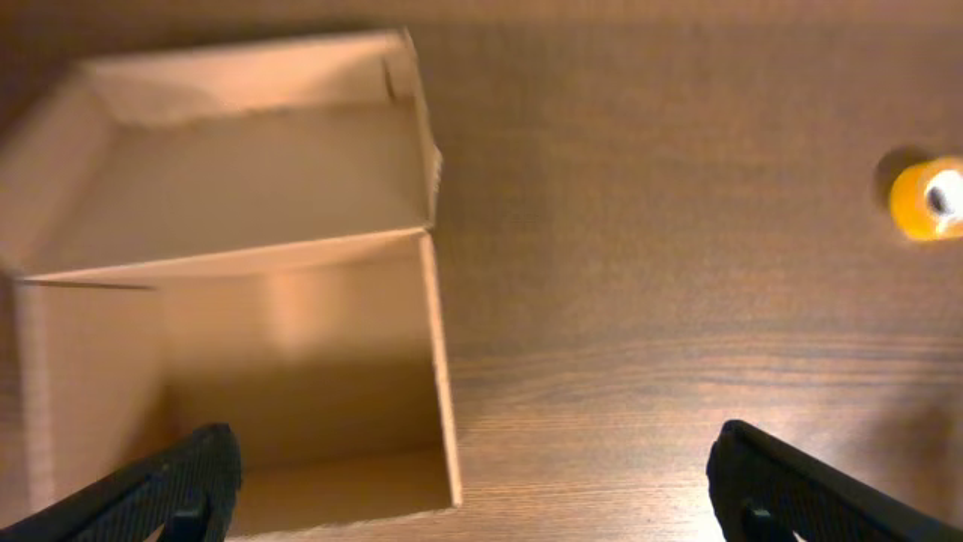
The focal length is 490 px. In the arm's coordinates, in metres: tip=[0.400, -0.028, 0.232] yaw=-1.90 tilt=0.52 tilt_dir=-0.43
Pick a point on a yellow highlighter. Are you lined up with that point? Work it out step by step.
Yellow highlighter: pixel (927, 187)
Spot straight below the gripper: (462, 342)
Gap right in the picture ≈ 0.331 m
Gap up in the picture ≈ 0.111 m
Picture right, in the arm's axes = (cos(yaw), sin(yaw)) = (cos(-1.90), sin(-1.90)) = (-0.323, -0.946)
Picture up, in the arm's axes = (-sin(yaw), cos(yaw)) = (0.946, -0.323)
Move = gap right * picture right + gap up * picture up = 0.331 * (-0.323, -0.946) + 0.111 * (0.946, -0.323) = (-0.002, -0.349) m
New position = tip + move = (0.400, -0.028) + (-0.002, -0.349) = (0.398, -0.377) m
Distance to move = sqrt((-0.002)^2 + (-0.349)^2) = 0.349 m
Lined up (within 0.02 m)? 0.349 >= 0.02, so no
